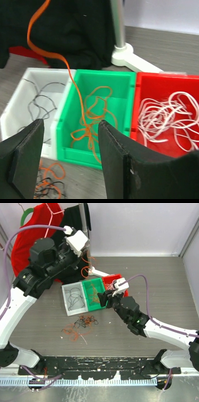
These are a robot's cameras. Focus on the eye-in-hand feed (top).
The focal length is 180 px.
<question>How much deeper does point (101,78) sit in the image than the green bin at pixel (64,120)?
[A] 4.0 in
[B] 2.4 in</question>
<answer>B</answer>
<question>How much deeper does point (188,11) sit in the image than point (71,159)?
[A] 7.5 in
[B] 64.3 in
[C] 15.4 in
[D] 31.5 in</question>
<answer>A</answer>
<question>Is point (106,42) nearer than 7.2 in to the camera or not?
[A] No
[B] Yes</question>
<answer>A</answer>
